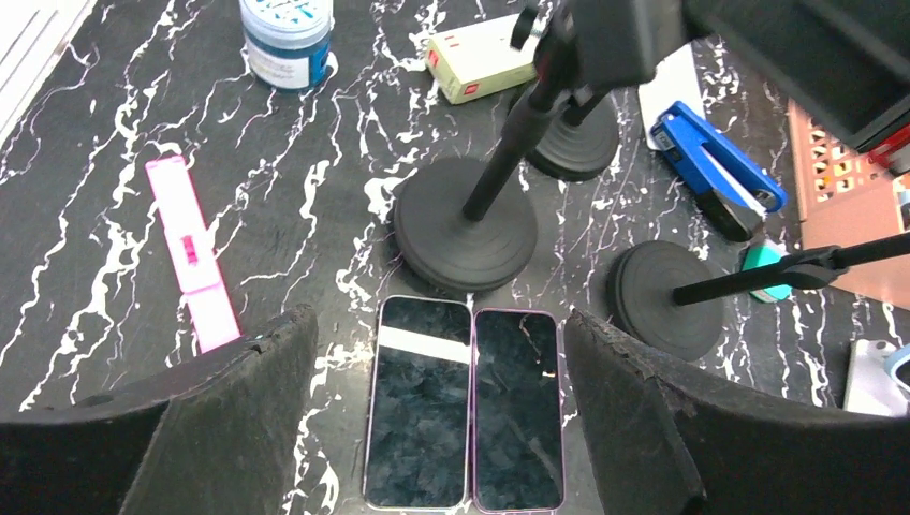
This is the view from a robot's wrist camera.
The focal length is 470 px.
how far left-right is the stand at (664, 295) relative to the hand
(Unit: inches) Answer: right by 7.6 inches
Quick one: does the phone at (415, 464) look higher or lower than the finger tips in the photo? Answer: lower
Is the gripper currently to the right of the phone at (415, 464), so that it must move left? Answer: yes
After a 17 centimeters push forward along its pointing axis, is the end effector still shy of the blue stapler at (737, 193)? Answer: yes
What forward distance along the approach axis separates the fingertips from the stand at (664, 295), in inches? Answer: 6.0 inches
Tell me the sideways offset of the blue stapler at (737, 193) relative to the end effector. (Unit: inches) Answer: right by 11.3 inches
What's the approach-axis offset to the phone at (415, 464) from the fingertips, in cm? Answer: 1.5 centimeters
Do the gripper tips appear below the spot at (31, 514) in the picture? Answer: no
